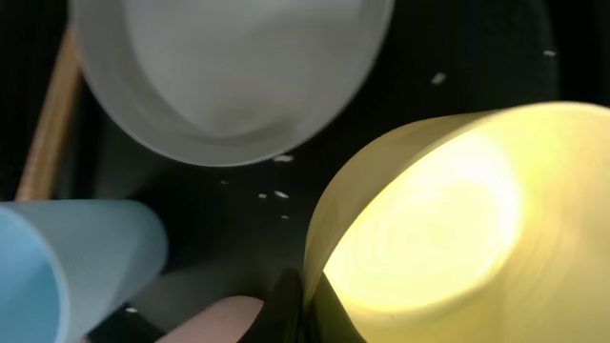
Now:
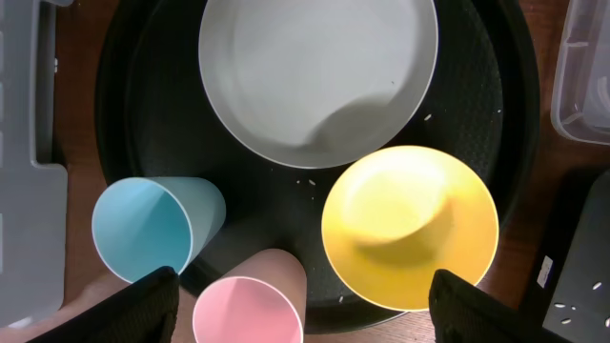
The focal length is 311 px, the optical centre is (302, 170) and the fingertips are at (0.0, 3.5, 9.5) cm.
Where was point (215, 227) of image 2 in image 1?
[139, 277]
